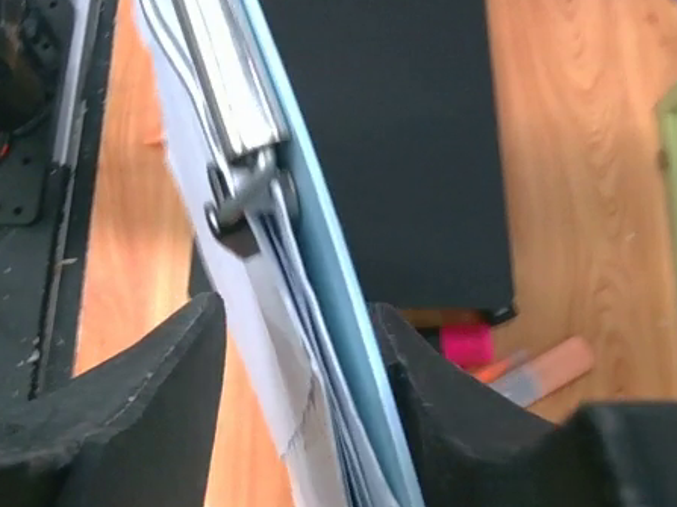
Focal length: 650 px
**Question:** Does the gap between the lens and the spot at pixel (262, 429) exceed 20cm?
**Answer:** yes

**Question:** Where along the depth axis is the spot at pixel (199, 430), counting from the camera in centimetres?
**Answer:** 12.1

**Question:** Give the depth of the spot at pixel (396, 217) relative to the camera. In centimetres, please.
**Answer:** 45.8

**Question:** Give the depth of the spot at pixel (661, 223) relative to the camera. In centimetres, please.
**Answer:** 47.8

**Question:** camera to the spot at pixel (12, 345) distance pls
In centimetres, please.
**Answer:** 45.3

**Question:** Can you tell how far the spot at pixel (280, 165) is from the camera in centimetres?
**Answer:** 7.6

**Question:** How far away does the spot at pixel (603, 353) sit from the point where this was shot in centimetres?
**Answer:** 45.3

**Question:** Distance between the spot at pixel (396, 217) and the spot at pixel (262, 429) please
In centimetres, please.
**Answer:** 17.1

